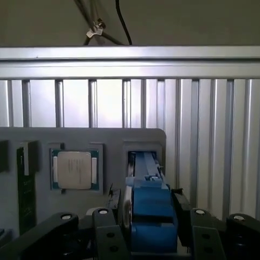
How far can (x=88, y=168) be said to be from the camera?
0.761ft

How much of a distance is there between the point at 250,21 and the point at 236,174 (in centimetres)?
105.4

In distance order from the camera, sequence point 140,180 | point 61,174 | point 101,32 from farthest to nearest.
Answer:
point 101,32
point 61,174
point 140,180

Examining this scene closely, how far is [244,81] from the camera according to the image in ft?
0.815

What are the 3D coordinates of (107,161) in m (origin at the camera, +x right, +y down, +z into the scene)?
(-0.026, 0.035, 0.243)

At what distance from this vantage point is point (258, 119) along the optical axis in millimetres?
250

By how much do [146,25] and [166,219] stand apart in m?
1.055

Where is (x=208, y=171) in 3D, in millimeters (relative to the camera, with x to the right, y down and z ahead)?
(92, 50, 252)

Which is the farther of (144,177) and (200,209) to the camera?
(144,177)

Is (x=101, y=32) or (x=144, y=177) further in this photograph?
(x=101, y=32)

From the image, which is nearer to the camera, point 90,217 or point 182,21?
point 90,217

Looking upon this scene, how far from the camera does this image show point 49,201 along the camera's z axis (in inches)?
9.72

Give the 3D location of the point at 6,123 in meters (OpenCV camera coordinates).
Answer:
(-0.146, -0.007, 0.250)

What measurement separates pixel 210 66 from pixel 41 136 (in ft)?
0.687

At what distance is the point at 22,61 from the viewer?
0.249 metres

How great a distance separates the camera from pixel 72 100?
24.9 centimetres

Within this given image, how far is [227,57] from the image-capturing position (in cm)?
24.6

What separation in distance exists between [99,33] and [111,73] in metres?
0.545

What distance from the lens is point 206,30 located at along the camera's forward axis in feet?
3.343

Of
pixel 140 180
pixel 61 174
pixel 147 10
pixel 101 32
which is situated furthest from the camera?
pixel 147 10

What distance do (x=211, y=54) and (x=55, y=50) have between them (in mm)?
180

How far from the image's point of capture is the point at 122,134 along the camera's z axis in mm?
244

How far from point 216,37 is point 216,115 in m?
0.932
